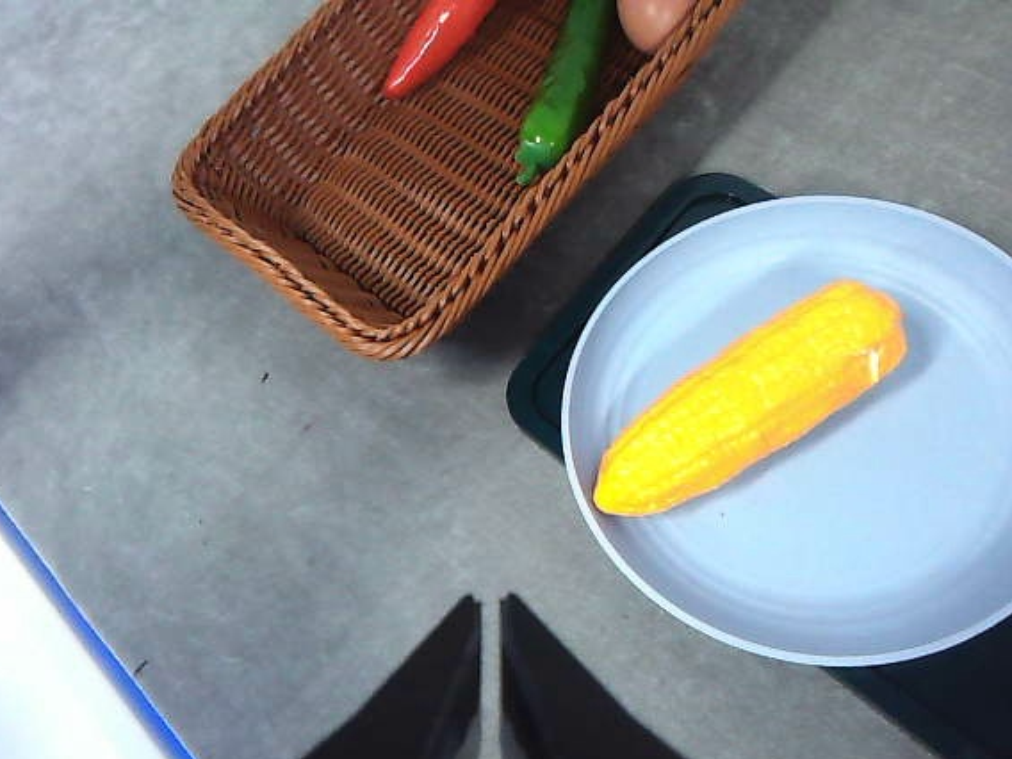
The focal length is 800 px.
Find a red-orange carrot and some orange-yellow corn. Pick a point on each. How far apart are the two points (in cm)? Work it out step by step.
Red-orange carrot: at (435, 41), depth ≈ 43.9 cm
Orange-yellow corn: at (754, 396), depth ≈ 30.5 cm
Gap in the image plane ≈ 23.6 cm
Depth gap = 43.9 - 30.5 = 13.4 cm
Distance = sqrt(gap in the image plane^2 + depth gap^2) = sqrt(23.6^2 + 13.4^2) = 27.1 cm
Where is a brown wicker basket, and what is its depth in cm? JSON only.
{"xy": [367, 216], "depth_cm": 43.9}
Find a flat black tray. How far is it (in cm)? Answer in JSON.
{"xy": [954, 711], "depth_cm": 29.3}
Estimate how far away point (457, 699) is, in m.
0.09
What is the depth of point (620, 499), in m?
0.32
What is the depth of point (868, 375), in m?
0.31
